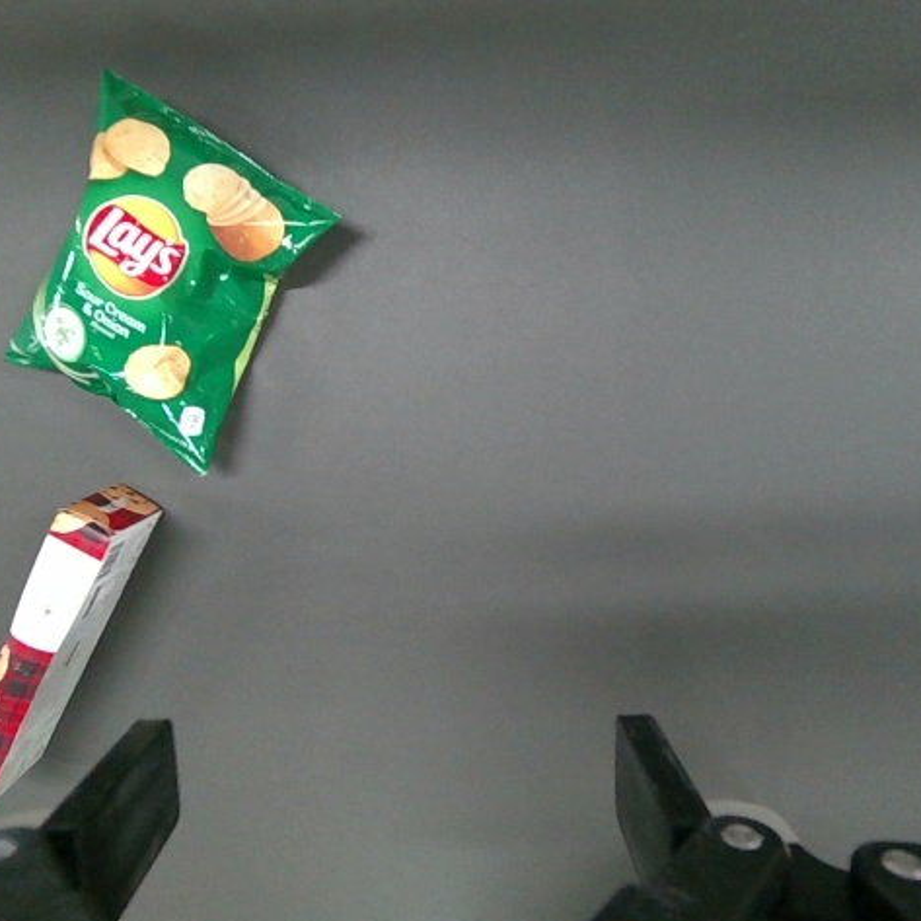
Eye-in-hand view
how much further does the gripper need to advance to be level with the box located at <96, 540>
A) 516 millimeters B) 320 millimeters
B
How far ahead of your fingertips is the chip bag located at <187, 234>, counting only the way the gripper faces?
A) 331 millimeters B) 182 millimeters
A
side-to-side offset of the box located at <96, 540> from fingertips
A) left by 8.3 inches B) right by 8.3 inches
A
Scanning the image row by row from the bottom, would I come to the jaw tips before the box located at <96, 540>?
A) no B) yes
B
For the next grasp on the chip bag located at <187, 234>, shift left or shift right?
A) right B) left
B
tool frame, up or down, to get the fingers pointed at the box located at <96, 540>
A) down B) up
A
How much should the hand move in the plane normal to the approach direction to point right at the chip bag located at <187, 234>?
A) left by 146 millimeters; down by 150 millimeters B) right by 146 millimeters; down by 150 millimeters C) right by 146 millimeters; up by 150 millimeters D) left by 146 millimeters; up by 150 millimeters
D
